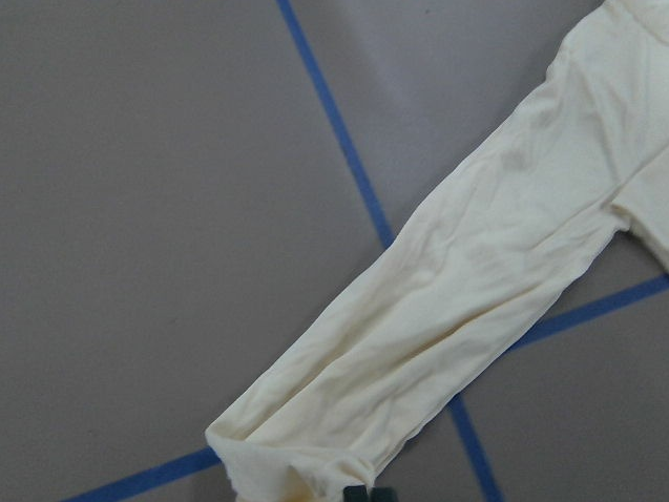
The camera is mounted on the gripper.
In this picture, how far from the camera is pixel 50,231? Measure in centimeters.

That's 31.4 centimeters.

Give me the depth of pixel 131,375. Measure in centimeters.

27.9 centimeters.

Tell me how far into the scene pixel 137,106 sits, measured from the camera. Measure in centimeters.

Around 36.3 centimeters.

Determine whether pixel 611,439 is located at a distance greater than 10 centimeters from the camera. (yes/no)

yes

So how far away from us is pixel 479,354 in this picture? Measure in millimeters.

Its depth is about 294 millimeters.

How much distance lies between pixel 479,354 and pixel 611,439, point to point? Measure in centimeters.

The distance is about 8.9 centimeters.

